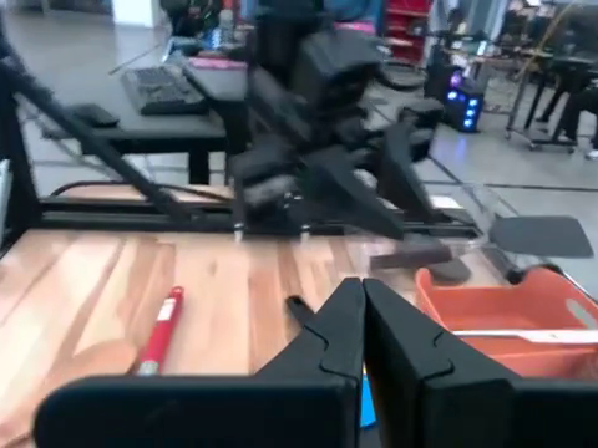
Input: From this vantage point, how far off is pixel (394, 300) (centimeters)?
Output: 8.6 centimeters
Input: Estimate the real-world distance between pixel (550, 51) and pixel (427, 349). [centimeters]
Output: 497.5 centimeters
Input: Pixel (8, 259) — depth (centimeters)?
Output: 55.6 centimeters
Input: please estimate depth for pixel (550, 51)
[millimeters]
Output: 3955 millimeters
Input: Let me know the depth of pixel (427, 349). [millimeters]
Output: 64 millimeters
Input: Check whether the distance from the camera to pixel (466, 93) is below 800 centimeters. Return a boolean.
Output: true
